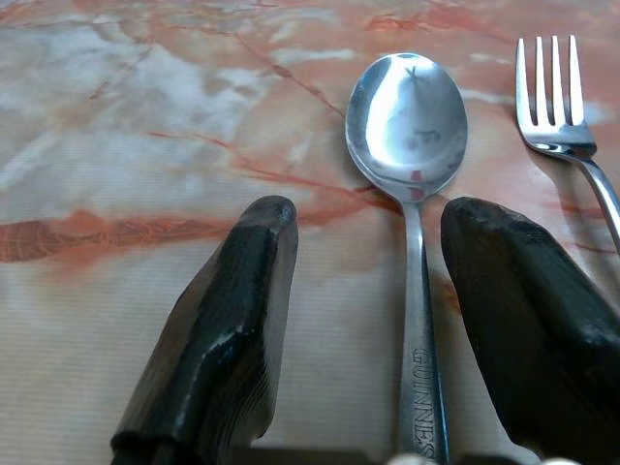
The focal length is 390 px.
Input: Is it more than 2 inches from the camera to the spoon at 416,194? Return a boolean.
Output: True
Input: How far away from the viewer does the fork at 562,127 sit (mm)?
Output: 136 millimetres.
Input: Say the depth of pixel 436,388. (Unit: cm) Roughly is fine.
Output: 8 centimetres.
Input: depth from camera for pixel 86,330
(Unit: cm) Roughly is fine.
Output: 10 centimetres.
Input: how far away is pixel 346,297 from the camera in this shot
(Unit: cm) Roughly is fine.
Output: 10 centimetres.
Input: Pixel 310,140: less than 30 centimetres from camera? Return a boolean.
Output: True
